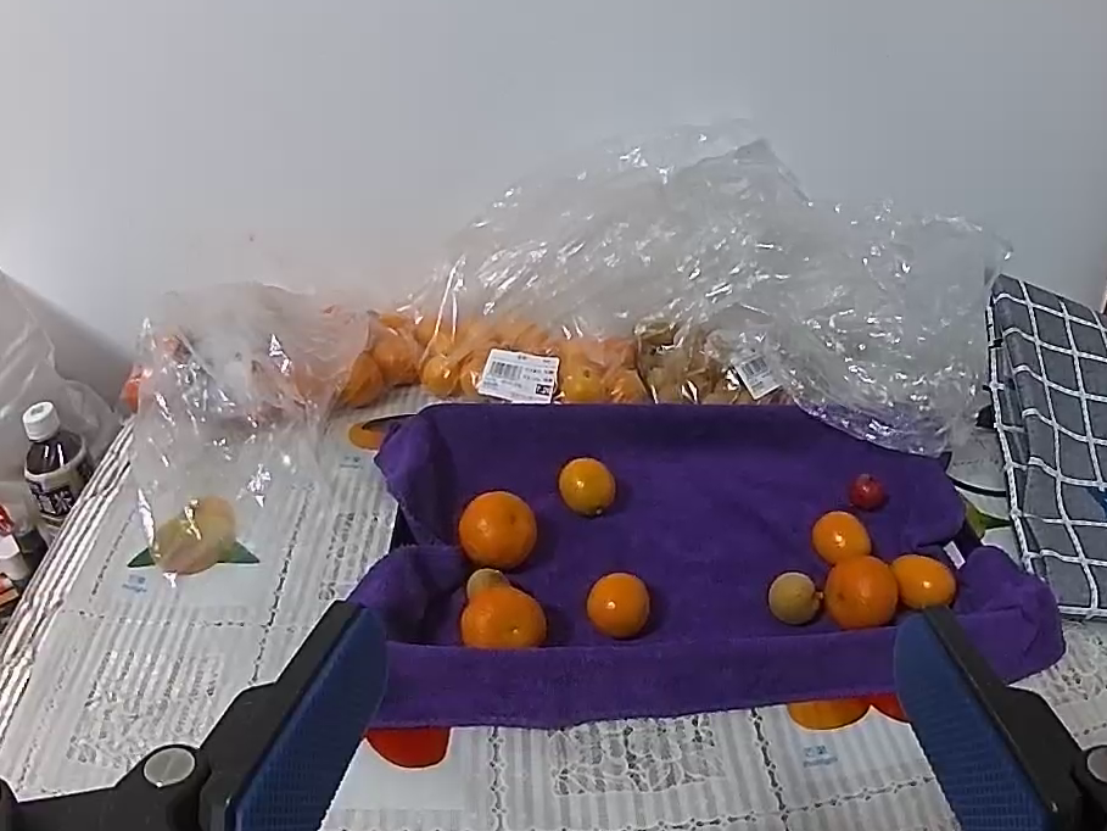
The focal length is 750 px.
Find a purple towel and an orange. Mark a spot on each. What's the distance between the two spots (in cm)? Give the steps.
Purple towel: pixel (723, 491), depth ≈ 48.0 cm
Orange: pixel (493, 530), depth ≈ 38.8 cm
Difference across the image ≈ 13.2 cm
Depth difference = 48.0 - 38.8 = 9.2 cm
Distance = √(difference across the image² + depth difference²) = √(13.2² + 9.2²) = 16.1 cm
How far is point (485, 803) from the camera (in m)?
0.286
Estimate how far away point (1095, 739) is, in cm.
31.5
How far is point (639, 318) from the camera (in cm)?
58.2
